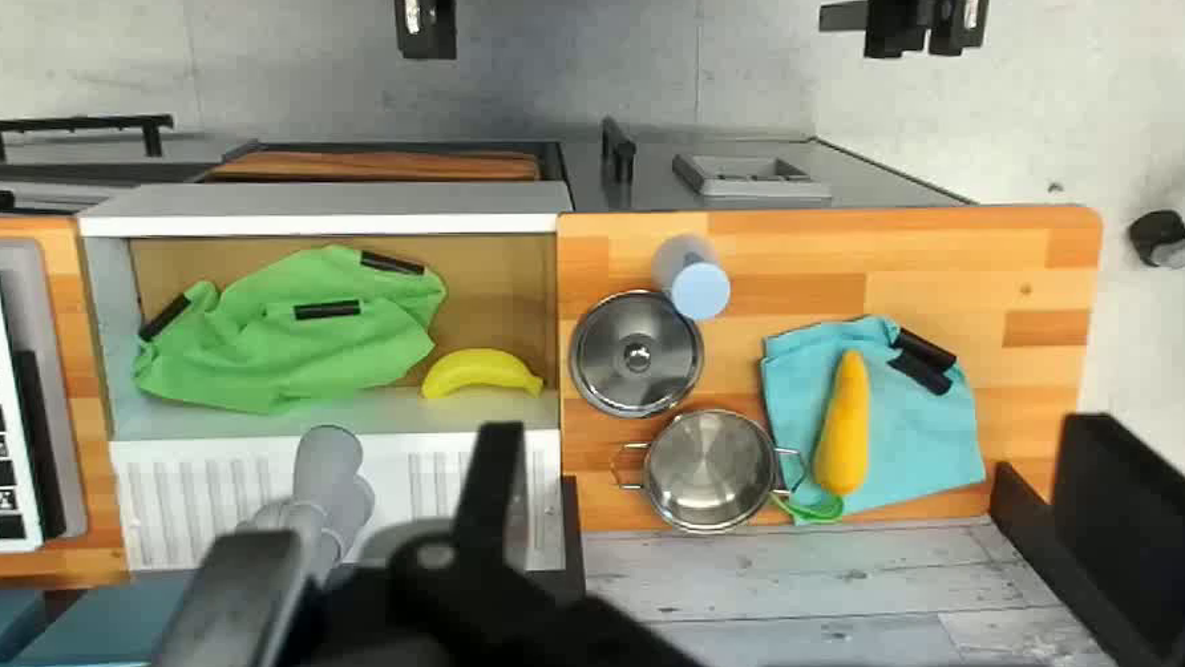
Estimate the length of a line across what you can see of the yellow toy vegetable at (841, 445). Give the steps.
Real size ≈ 10.3 cm
Opposite edges: (840, 496), (845, 352)
Apparent size = √((845 - 840)² + (496 - 352)²) = 144 px
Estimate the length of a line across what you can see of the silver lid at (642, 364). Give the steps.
Real size ≈ 9.3 cm
Opposite edges: (589, 311), (678, 400)
Apparent size = √((678 - 589)² + (400 - 311)²) = 126 px
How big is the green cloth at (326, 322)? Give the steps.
Real size ≈ 24.5 cm
Opposite edges: (135, 372), (445, 291)
Apparent size = √((445 - 135)² + (372 - 291)²) = 320 px
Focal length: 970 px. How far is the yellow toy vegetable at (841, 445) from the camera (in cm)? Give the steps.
Depth = focal length · real size / apparent size = 970 · 10.3 / 144 = 69.4 cm
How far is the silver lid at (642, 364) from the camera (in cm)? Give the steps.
Depth = focal length · real size / apparent size = 970 · 9.3 / 126 = 71.6 cm
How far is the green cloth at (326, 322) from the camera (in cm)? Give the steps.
Depth = focal length · real size / apparent size = 970 · 24.5 / 320 = 74.3 cm
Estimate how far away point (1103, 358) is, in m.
1.34
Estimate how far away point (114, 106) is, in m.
1.17
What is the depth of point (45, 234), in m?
0.66
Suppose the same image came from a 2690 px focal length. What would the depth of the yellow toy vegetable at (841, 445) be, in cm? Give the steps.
Depth = focal length · real size / apparent size = 2690 · 10.3 / 144 = 192.4 cm
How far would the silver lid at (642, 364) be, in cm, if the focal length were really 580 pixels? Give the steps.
Depth = focal length · real size / apparent size = 580 · 9.3 / 126 = 42.8 cm
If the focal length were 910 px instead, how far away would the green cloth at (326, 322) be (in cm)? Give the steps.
Depth = focal length · real size / apparent size = 910 · 24.5 / 320 = 69.7 cm
